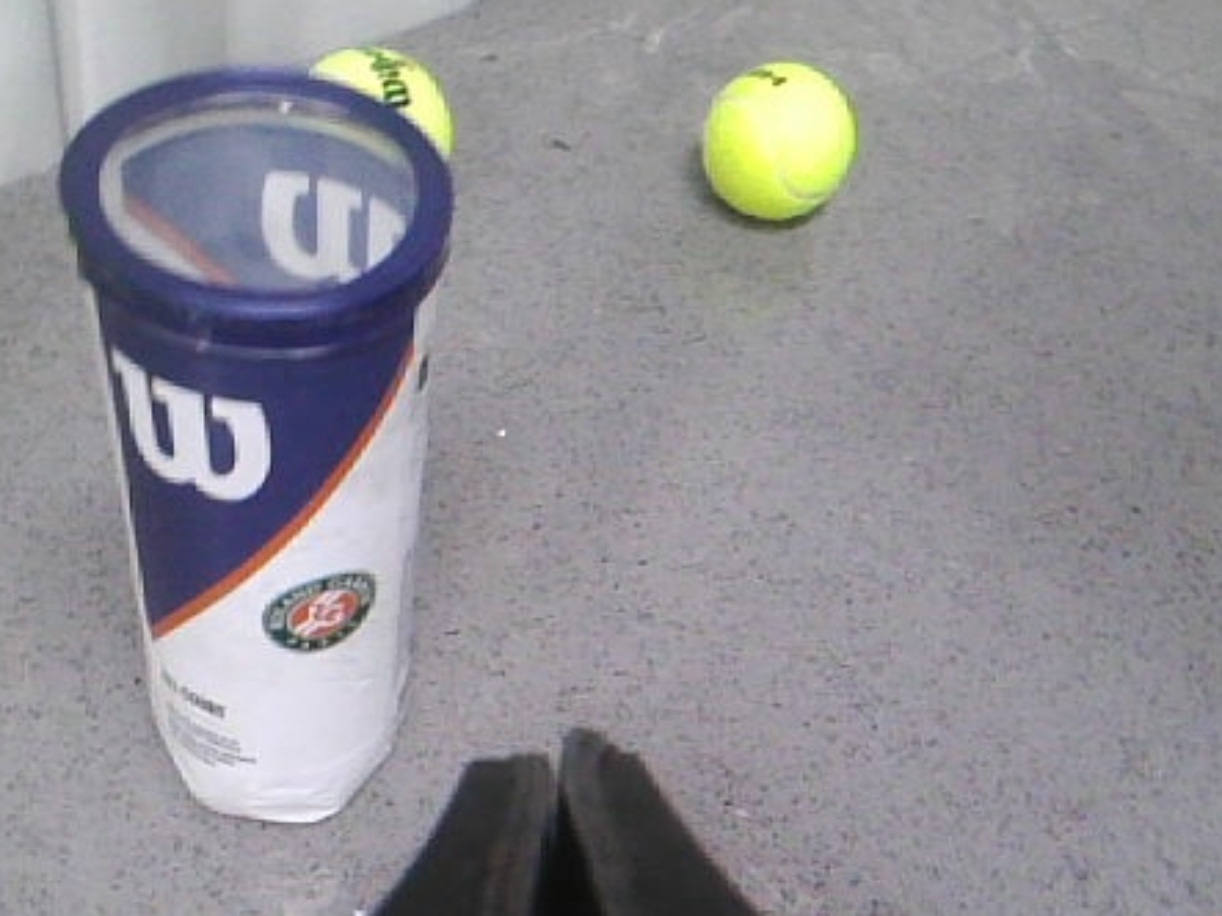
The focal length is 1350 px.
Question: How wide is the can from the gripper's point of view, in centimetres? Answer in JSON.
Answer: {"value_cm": 6.8}

